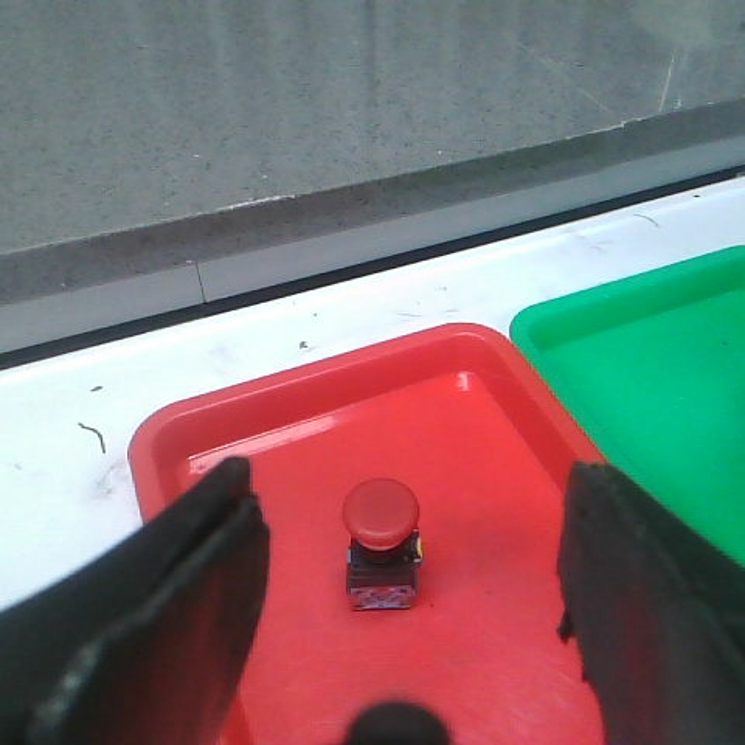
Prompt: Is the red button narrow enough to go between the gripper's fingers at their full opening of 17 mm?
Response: nope

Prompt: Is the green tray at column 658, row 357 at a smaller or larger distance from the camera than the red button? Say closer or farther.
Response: farther

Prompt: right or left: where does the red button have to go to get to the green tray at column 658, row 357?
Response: right

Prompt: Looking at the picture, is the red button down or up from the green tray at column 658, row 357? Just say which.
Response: down

